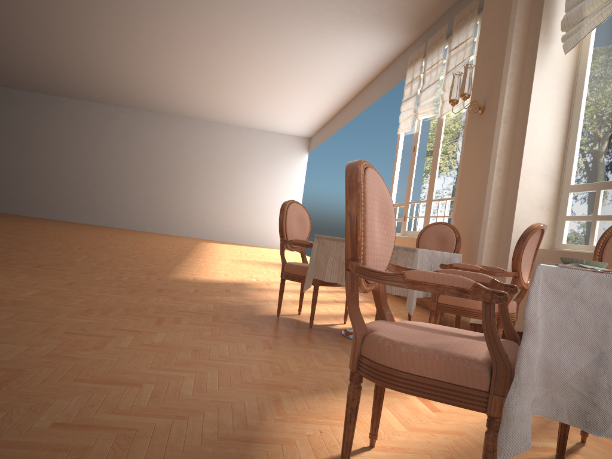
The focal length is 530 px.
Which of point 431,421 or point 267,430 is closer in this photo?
point 267,430

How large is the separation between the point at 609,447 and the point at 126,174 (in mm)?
17363

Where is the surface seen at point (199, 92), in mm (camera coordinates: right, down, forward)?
(-2833, -3813, 14072)

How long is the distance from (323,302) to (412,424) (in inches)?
134

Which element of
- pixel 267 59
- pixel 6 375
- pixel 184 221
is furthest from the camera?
pixel 184 221

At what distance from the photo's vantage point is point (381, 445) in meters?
1.79

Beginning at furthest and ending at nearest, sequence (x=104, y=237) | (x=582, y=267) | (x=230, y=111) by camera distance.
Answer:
1. (x=230, y=111)
2. (x=104, y=237)
3. (x=582, y=267)

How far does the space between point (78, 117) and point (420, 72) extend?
527 inches

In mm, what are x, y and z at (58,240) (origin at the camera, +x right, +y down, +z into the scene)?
(-4114, 77, 8822)

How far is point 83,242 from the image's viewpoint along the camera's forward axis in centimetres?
903

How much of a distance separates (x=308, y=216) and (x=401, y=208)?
375 cm

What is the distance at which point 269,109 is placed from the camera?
14.9 meters

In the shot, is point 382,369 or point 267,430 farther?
point 267,430

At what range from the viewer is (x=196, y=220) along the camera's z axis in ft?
59.2

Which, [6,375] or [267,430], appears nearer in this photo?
[267,430]

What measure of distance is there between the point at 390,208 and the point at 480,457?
906 mm

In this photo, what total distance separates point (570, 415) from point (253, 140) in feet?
58.3

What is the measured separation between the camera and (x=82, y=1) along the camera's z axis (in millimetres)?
8831

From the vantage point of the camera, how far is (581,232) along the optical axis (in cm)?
388

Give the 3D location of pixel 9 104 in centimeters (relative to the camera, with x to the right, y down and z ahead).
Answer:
(-953, -421, 1702)

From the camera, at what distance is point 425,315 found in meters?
5.45

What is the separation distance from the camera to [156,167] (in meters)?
17.8

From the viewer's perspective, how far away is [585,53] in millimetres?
4092
